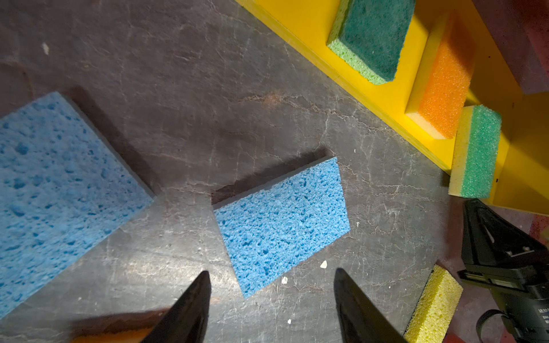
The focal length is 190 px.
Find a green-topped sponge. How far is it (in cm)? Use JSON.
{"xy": [479, 127], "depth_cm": 25.9}
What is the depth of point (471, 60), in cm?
23.3
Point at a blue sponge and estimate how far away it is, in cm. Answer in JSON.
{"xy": [286, 218], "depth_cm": 16.8}
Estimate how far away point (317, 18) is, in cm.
16.6
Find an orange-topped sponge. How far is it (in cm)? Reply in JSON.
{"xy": [447, 65], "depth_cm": 21.5}
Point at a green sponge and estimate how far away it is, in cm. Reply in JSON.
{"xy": [370, 26], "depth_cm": 16.7}
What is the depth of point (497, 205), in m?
0.338
